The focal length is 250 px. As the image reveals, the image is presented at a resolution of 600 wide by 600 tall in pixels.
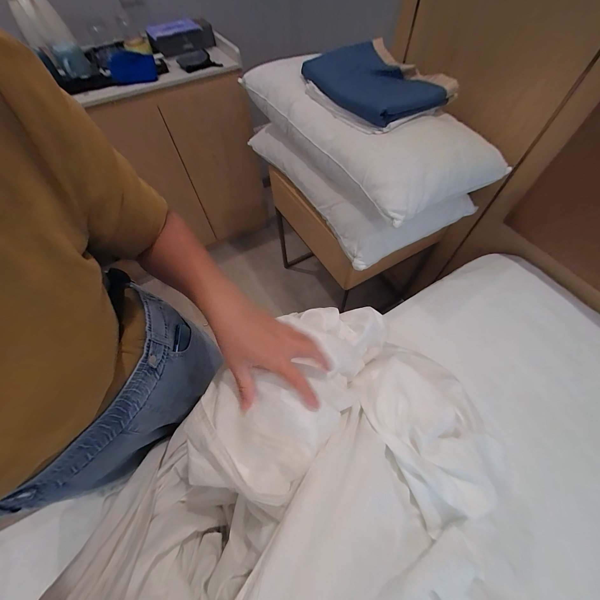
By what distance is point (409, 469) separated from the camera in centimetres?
36.5

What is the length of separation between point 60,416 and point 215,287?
163 mm

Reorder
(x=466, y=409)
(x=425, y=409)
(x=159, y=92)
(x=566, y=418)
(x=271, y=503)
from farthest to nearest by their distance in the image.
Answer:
1. (x=159, y=92)
2. (x=566, y=418)
3. (x=466, y=409)
4. (x=425, y=409)
5. (x=271, y=503)

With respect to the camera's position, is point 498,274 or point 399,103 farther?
point 498,274

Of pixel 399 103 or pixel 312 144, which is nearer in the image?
pixel 399 103

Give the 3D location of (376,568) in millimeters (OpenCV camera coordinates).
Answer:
(81, 283, 266)

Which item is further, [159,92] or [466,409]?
[159,92]

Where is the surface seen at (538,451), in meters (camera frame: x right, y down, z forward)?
(0.495, 0.314, 0.523)

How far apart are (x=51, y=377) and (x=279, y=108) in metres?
0.810

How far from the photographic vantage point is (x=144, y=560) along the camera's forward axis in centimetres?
29.1

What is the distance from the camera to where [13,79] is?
0.454ft

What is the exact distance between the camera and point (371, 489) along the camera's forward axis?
0.993 ft

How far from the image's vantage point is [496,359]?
59.4 cm

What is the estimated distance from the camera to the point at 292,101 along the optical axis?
2.282 ft

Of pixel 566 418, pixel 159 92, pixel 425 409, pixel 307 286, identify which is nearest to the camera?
pixel 425 409

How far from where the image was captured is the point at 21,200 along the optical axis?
147 mm

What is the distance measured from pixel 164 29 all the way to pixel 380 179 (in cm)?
104.0

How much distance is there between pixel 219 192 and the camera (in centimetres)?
125.4

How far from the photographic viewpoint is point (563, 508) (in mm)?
475

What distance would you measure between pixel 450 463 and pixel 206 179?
4.365 feet

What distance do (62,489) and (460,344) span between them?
744mm

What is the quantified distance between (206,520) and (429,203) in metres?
0.694

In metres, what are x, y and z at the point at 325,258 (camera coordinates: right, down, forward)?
(0.088, -0.145, 0.881)
